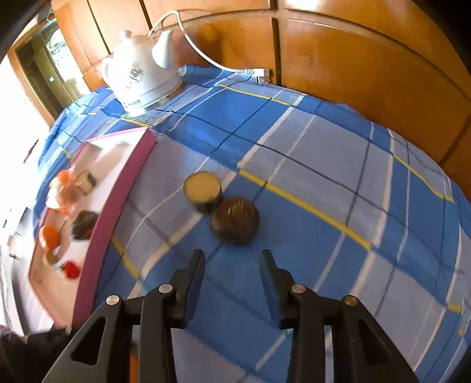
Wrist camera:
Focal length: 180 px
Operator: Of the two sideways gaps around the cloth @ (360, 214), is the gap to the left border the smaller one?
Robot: no
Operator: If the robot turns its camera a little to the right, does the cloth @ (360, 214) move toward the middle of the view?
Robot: yes
